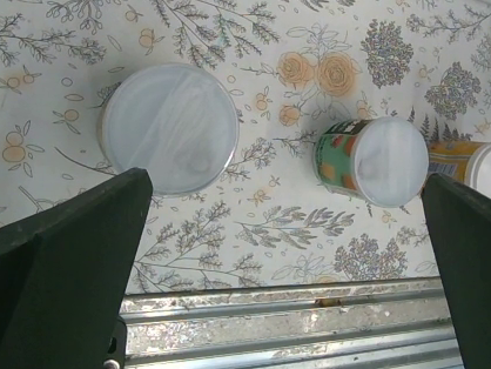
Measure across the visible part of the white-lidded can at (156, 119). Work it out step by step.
Actual span ≈ 7.5 cm
Endpoints: (112, 95), (230, 159)
Apparent span = √((230 - 112)² + (159 - 95)²) = 134 px
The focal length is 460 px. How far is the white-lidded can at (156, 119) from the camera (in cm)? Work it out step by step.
Distance = focal length · actual span / apparent span = 460 · 7.5 / 134 = 25.7 cm
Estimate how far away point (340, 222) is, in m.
0.400
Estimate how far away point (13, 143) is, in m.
0.292
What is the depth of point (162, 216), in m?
0.334
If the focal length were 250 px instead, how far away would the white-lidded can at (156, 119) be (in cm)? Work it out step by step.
Distance = focal length · actual span / apparent span = 250 · 7.5 / 134 = 14.0 cm
